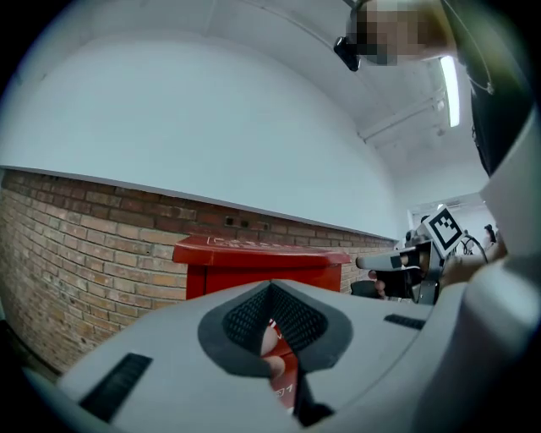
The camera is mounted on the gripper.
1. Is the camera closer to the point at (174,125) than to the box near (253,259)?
nope
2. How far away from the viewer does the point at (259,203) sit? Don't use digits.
fifty-four centimetres
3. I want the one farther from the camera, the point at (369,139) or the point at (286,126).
the point at (369,139)
